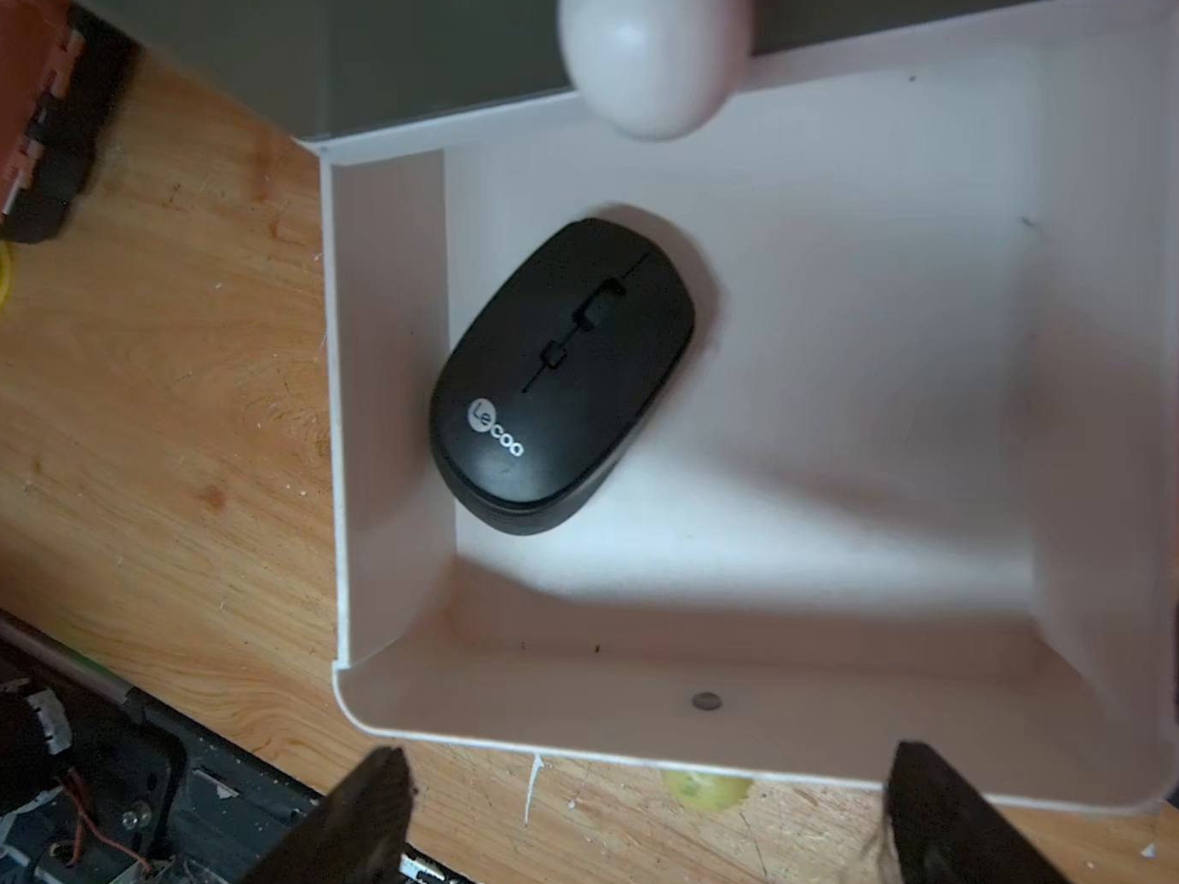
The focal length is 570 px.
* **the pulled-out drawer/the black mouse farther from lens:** black mouse
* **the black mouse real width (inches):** 2.3
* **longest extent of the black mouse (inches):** 3.7
